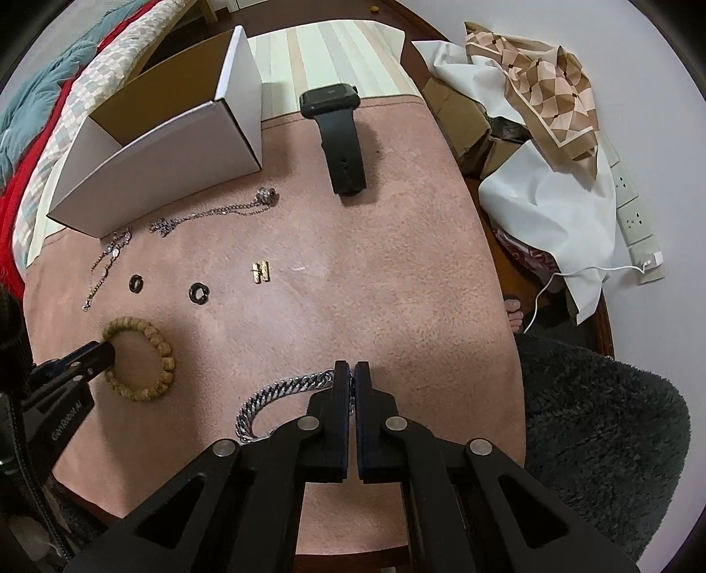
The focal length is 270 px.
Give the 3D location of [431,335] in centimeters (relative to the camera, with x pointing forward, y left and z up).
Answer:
(13.8, -4.2, -1.9)

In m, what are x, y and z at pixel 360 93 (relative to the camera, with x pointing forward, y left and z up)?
(0.167, -0.008, 0.161)

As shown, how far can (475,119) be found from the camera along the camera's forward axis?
437 mm

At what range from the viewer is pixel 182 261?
151 mm

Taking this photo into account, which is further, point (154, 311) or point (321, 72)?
point (321, 72)

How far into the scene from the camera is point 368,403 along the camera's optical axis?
92 millimetres

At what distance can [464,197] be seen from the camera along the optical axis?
150 mm

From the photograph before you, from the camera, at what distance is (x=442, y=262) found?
14.4 centimetres

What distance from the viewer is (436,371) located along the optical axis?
0.135m

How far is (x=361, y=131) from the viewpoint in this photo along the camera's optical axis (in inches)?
6.31

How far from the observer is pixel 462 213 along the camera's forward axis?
148 millimetres

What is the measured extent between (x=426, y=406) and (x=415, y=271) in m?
0.072

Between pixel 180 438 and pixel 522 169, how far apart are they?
2.166ft

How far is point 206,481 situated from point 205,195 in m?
0.172

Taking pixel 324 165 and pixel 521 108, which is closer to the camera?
pixel 324 165

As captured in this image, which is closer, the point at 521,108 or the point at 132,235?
the point at 132,235

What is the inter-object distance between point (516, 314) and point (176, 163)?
624 millimetres
